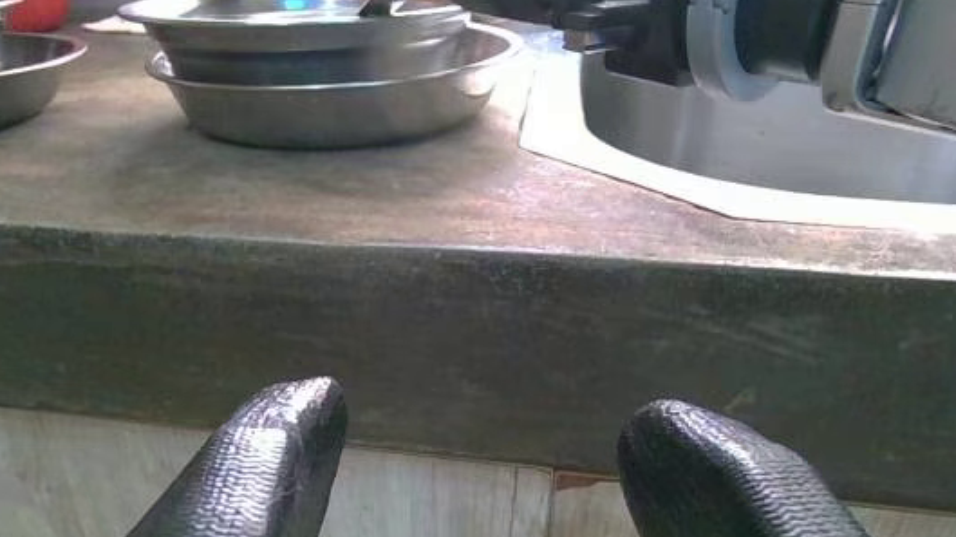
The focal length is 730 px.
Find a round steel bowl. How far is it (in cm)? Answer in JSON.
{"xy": [385, 111], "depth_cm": 28.8}
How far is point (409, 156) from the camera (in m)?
0.294
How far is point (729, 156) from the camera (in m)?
0.656
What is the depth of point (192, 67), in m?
0.285
